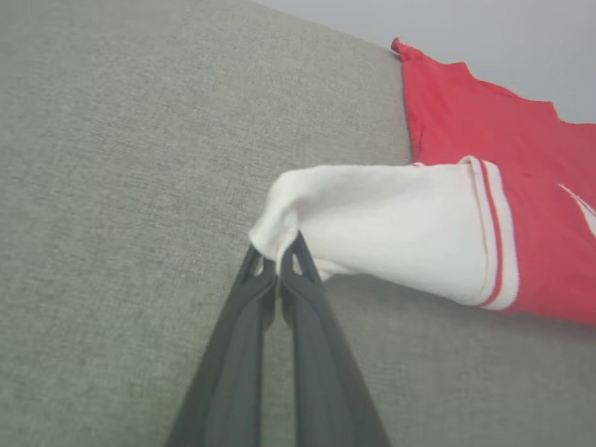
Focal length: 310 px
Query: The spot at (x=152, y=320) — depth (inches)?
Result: Somewhere near 5.0 inches.
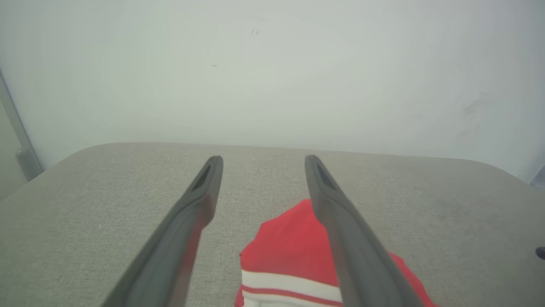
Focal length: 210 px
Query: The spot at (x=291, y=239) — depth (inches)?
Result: Somewhere near 10.4 inches.
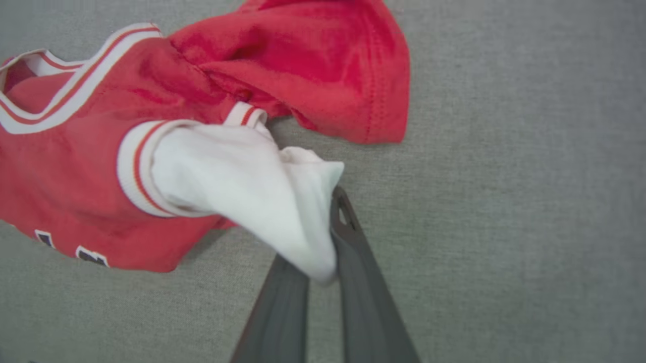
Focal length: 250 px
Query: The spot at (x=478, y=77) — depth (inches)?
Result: Somewhere near 5.3 inches.
